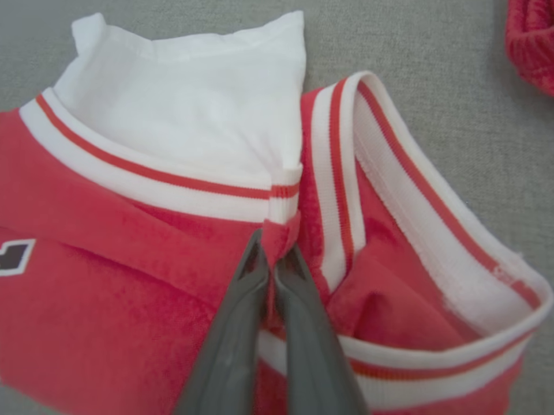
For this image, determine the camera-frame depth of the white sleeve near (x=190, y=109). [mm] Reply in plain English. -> The white sleeve near (x=190, y=109) is at a depth of 124 mm.
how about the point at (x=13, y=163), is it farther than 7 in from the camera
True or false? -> False
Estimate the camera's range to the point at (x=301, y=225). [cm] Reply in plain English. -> Along the camera's viewing axis, the point at (x=301, y=225) is 9.7 cm out.
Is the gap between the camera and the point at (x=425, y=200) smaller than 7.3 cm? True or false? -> False
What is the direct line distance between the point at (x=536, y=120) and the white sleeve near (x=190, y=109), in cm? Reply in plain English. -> The distance separating the point at (x=536, y=120) and the white sleeve near (x=190, y=109) is roughly 14.0 cm.
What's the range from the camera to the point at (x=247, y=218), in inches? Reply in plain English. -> The camera sees the point at (x=247, y=218) at a depth of 4.0 in.
